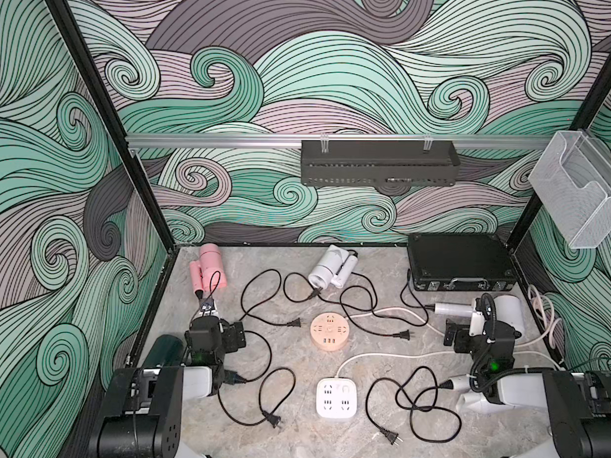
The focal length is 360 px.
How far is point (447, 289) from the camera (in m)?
1.069
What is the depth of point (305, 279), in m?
1.124
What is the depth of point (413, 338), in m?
1.000
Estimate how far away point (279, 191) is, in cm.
112.9
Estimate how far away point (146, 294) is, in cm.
112.4
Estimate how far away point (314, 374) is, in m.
0.934
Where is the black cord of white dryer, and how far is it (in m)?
(400, 334), 0.992 m
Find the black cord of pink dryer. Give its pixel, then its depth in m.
(207, 289), 1.095 m
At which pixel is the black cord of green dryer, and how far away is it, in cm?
(272, 419), 84.6 cm
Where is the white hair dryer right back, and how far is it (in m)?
(509, 308), 0.996 m
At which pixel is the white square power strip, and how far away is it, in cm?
(337, 398), 86.8 cm
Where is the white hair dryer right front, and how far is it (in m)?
(469, 398), 0.827 m
